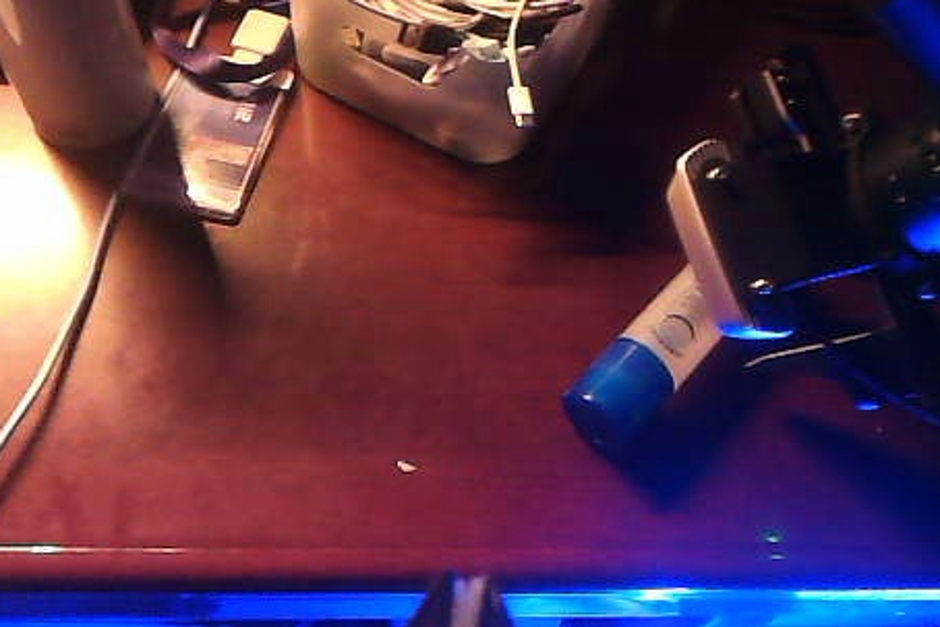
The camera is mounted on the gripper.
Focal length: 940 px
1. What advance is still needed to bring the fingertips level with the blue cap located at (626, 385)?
Only counting the approach direction, the blue cap located at (626, 385) is forward of the fingertip plane by 28 centimeters.
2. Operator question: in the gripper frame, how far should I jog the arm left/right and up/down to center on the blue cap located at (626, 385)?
The alignment correction needed for the blue cap located at (626, 385) in the tool frame is 4 centimeters to the right and 20 centimeters down.
